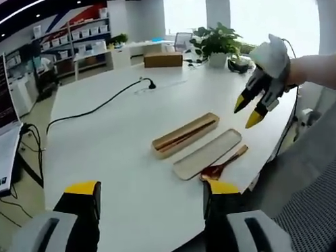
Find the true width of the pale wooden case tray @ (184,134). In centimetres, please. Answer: About 5 centimeters.
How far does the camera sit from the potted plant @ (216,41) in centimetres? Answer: About 87 centimeters.
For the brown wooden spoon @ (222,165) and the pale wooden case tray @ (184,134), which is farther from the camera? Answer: The pale wooden case tray.
